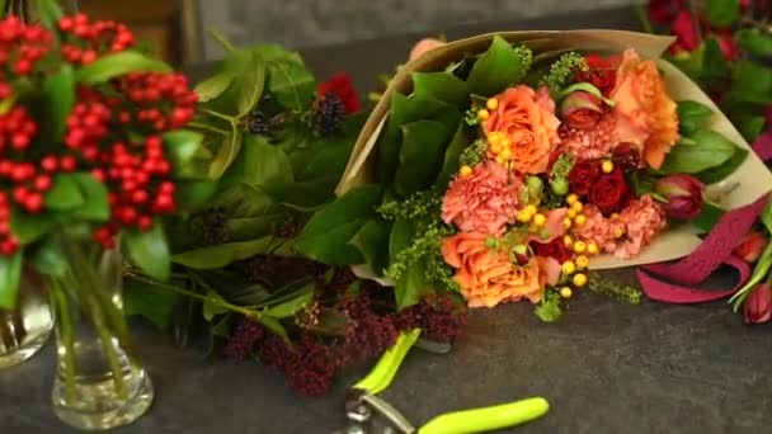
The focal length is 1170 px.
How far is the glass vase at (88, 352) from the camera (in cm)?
76.0
